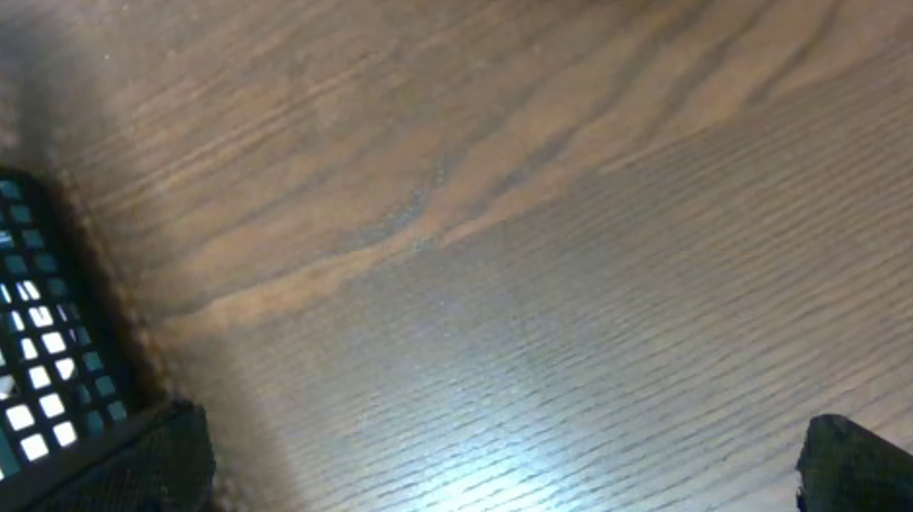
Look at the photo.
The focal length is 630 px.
Range to the black basket located at column 32, row 366? Tell me briefly.
Maybe 240 mm.
Relative to where the hand is now, is the black basket located at column 32, row 366 left or right? Answer in a sentence.
It's left for the black basket located at column 32, row 366.
